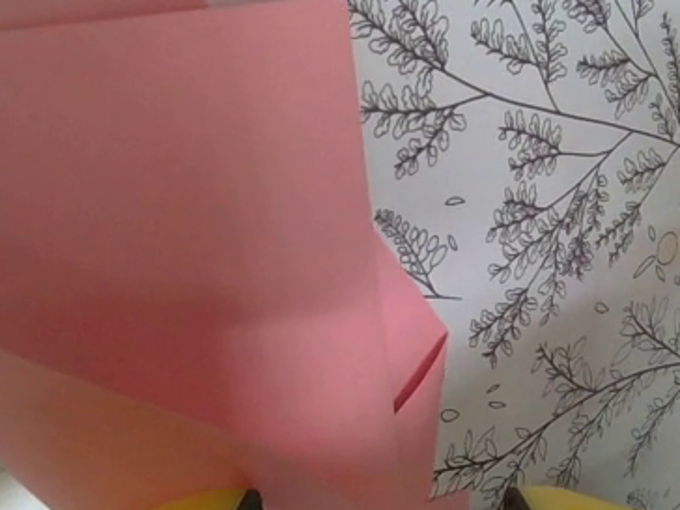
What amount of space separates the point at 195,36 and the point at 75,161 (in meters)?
0.023

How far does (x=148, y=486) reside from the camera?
0.108 m

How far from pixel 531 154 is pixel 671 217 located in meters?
0.058

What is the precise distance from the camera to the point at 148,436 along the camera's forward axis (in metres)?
0.106

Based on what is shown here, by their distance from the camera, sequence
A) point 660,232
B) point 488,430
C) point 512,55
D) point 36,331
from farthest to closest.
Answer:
point 660,232 → point 488,430 → point 512,55 → point 36,331

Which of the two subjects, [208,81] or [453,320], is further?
[453,320]

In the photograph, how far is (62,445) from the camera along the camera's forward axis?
0.103m

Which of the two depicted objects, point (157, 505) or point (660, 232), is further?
point (660, 232)

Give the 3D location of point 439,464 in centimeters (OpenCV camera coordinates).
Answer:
(2.1, 4.4, 15.2)

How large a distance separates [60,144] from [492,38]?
0.264 feet

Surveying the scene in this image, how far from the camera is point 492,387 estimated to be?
156 mm

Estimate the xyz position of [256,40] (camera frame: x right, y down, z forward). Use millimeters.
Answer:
(-12, -31, 105)

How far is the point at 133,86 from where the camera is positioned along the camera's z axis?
0.096 meters

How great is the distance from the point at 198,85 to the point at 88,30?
0.016 metres

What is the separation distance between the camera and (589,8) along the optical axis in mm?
148

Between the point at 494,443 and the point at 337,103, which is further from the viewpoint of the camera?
the point at 494,443

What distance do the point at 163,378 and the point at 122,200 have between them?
2.8 cm

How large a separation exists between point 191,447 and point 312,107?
5.4 cm

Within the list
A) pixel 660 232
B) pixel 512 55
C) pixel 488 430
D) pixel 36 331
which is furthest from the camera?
pixel 660 232

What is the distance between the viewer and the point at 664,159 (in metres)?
0.175

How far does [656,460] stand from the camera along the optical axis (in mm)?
204

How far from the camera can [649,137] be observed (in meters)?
0.169

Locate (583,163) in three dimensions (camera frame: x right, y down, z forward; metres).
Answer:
(0.053, -0.020, 0.157)
